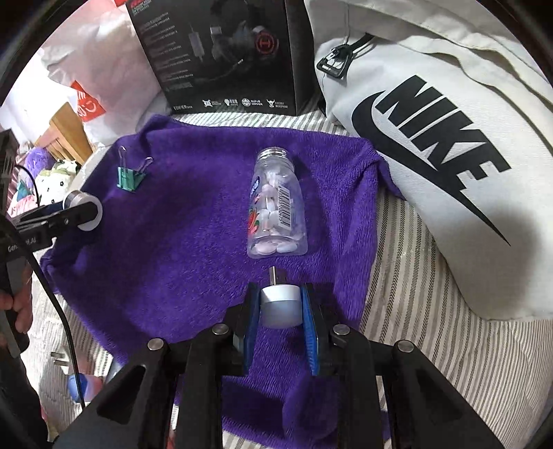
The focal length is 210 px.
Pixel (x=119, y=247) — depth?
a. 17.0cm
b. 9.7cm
a
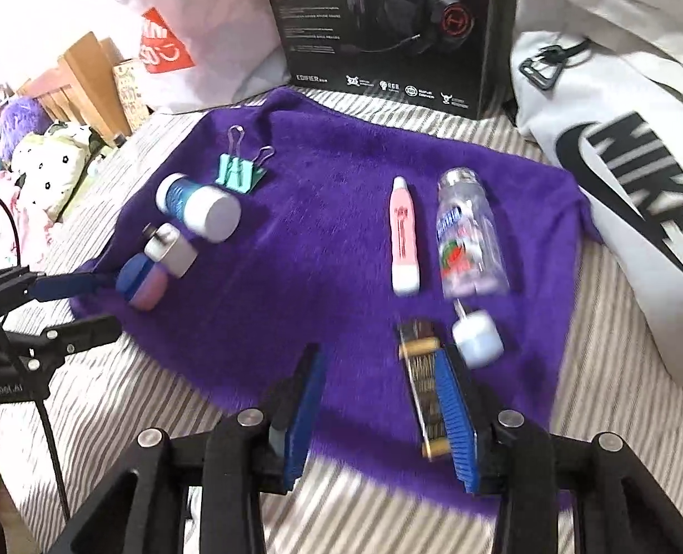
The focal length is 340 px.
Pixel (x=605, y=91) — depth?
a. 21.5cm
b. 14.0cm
b
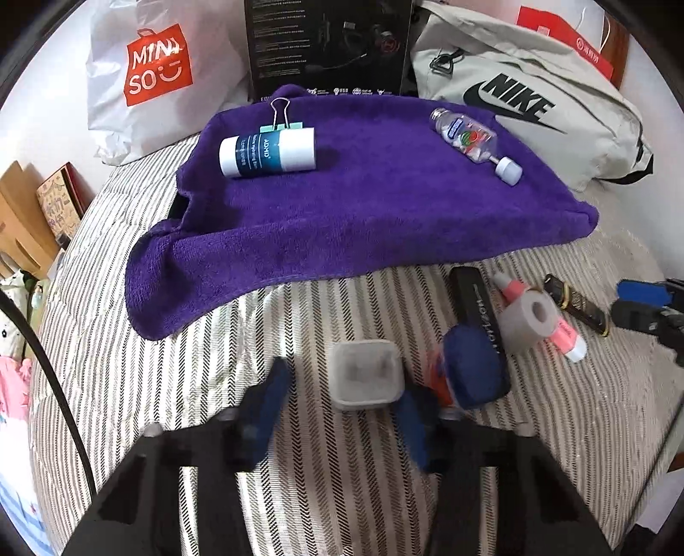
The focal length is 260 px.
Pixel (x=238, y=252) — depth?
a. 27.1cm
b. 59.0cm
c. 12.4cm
c
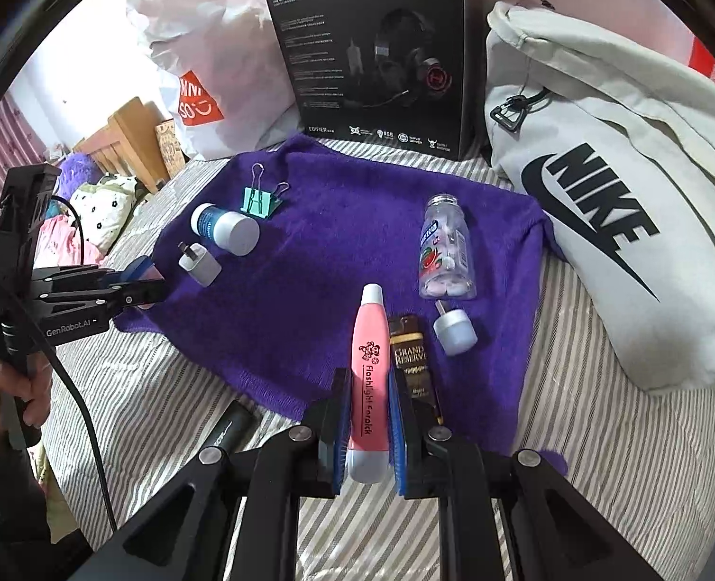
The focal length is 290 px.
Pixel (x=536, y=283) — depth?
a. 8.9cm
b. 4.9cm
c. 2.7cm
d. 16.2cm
d
